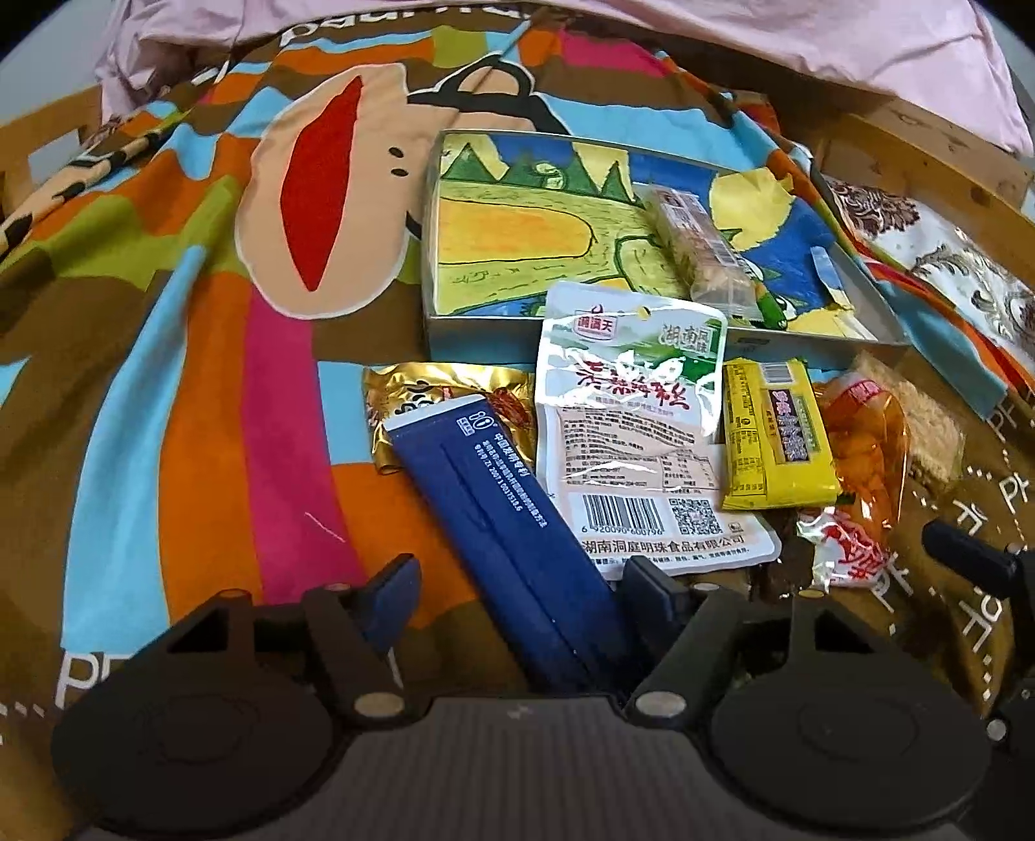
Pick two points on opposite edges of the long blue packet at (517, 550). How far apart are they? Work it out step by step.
Actual size ≈ 3.8 cm
Endpoints: (472, 579), (563, 521)
Size in pixels = sqrt((563 - 472)^2 + (579 - 521)^2) = 108 px
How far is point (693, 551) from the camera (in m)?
0.173
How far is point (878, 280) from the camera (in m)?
0.331
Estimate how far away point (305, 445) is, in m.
0.184
